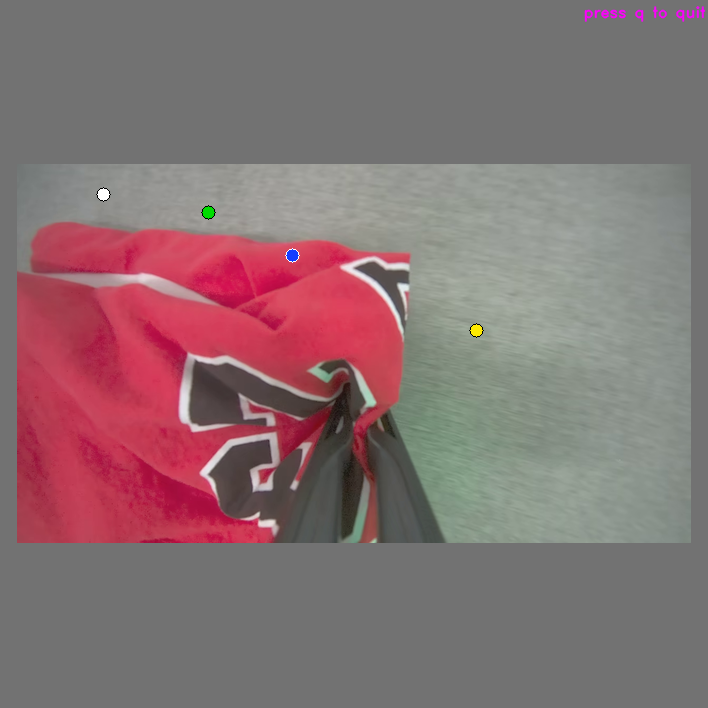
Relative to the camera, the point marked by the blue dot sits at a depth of 109 mm.
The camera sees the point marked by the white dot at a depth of 136 mm.
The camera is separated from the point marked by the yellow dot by 121 mm.
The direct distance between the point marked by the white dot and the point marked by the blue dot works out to 126 mm.
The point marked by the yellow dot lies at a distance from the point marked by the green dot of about 145 mm.
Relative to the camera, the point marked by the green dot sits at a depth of 130 mm.
